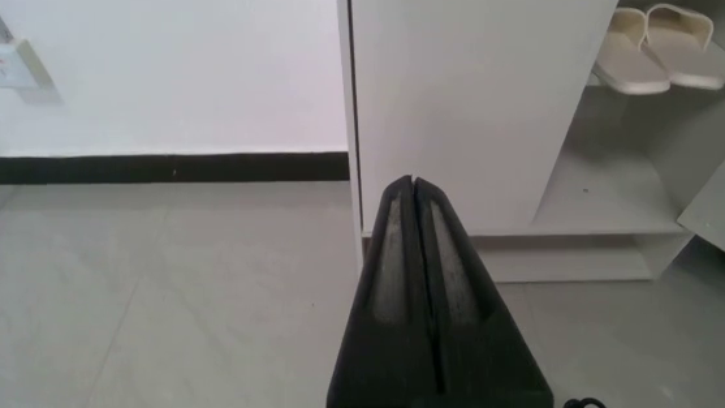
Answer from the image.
[INFO] the surface at 173,278 distance from viewpoint: 26.8 in.
[INFO] the surface at 182,164 distance from viewpoint: 31.2 in.
[INFO] the surface at 250,94 distance from viewpoint: 27.7 in.
[INFO] the surface at 57,85 distance from viewpoint: 27.3 in.
[INFO] the surface at 27,386 distance from viewpoint: 22.5 in.
[INFO] the surface at 185,227 distance from viewpoint: 29.5 in.
[INFO] line length the surface at 250,94 to the surface at 27,386: 20.3 in.
[INFO] camera range to the surface at 624,205: 23.0 in.
